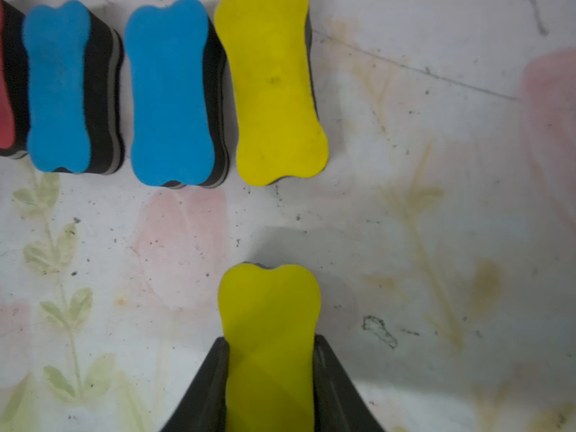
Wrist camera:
> Find the distance between the yellow eraser at pixel column 269, row 310 and the camera.
The depth is 9.0 centimeters.
> At what distance from the camera does pixel column 90, row 255 appear?
Close to 12.7 centimeters.
> the depth at pixel column 46, row 33?
The depth is 10.0 centimeters.
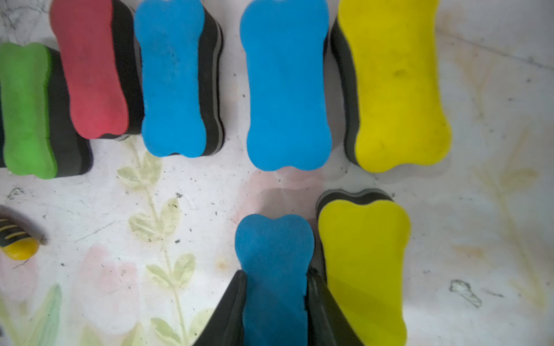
> Find the distance between the blue eraser at pixel column 274, row 248 and the camera.
The depth is 8.8 centimeters.
> At what distance from the camera does the yellow eraser at pixel column 362, row 254 appear?
Close to 8.8 centimeters.
> the depth at pixel column 427, row 94?
The depth is 7.5 centimeters.
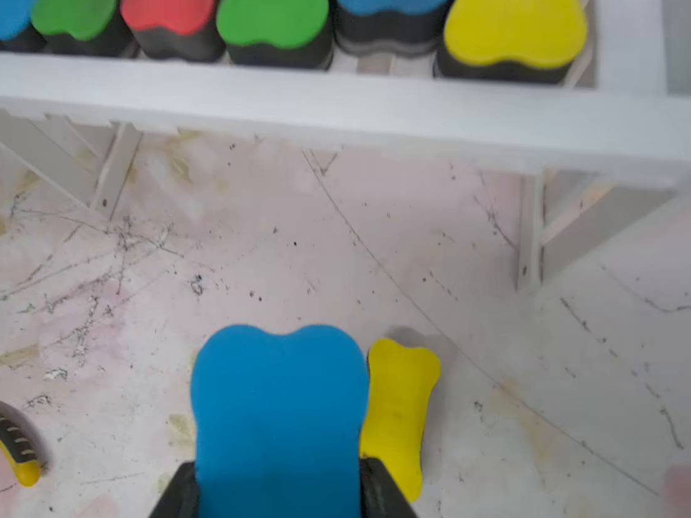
> Find the distance between pixel column 575, row 420 and the camera.
The depth is 24.1 centimeters.
> At what distance from the camera does the blue eraser at pixel column 278, row 426 appear?
Close to 8.7 centimeters.
> the depth at pixel column 410, row 321?
The depth is 25.8 centimeters.
